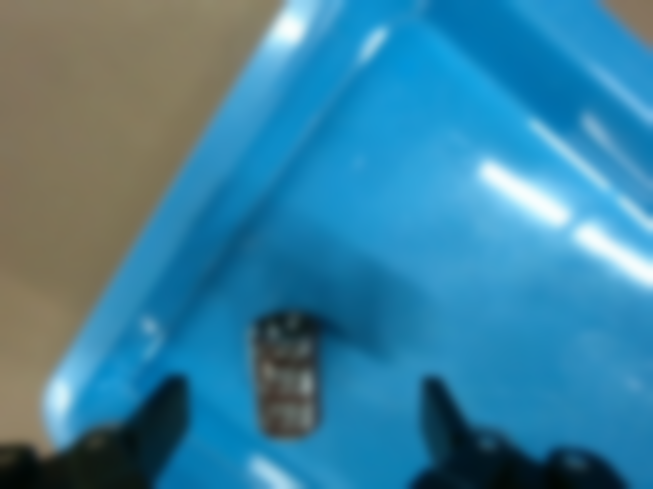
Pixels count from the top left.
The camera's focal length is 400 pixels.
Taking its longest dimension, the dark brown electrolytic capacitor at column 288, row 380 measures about 0.051 meters.
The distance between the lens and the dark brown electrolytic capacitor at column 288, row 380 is 0.149 meters.
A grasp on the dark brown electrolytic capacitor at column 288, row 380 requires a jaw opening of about 0.027 meters.
